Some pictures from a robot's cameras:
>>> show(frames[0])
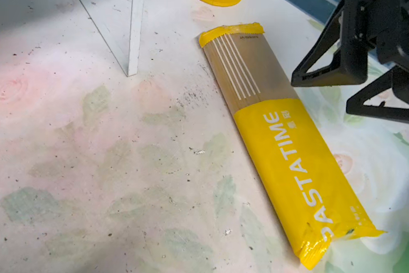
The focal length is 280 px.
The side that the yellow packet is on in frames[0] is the right.
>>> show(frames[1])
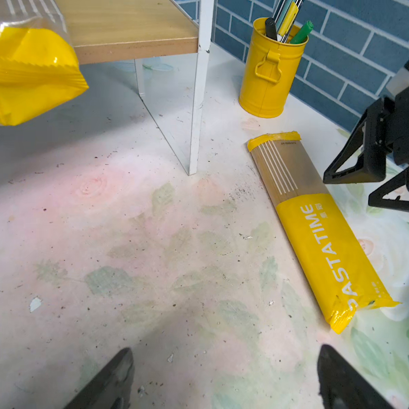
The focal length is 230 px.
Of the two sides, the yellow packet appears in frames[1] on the right.
